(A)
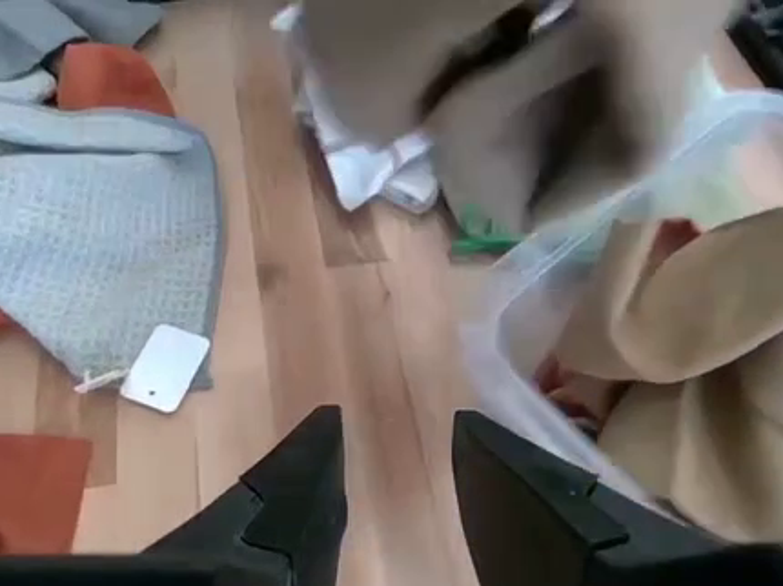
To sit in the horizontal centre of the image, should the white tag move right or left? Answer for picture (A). Right
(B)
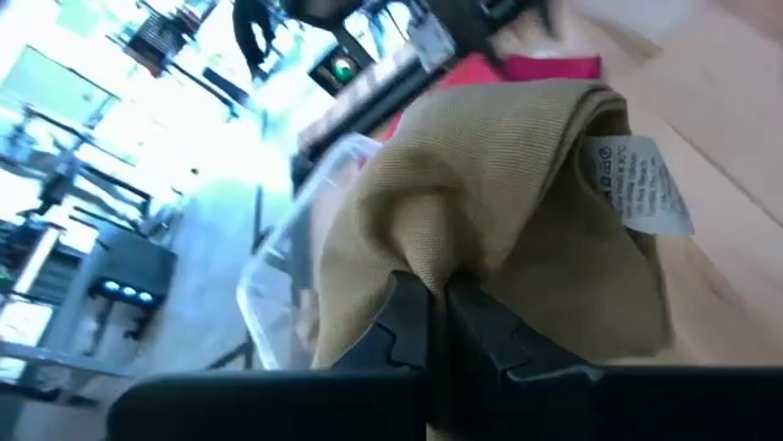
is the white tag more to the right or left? Right
